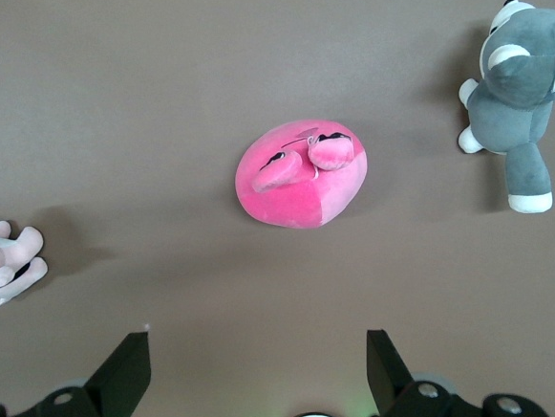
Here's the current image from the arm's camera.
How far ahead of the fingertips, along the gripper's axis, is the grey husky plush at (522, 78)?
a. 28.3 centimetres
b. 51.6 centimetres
a
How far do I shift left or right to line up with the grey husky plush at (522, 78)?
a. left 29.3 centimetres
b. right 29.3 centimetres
b
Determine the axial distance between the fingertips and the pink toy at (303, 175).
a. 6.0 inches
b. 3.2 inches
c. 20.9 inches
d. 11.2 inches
d
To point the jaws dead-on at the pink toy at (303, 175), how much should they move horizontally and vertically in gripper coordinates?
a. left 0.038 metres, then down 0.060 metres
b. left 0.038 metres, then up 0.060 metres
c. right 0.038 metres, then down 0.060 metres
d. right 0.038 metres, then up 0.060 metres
d
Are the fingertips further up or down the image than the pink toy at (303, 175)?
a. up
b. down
b
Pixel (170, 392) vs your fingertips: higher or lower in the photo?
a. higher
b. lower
b
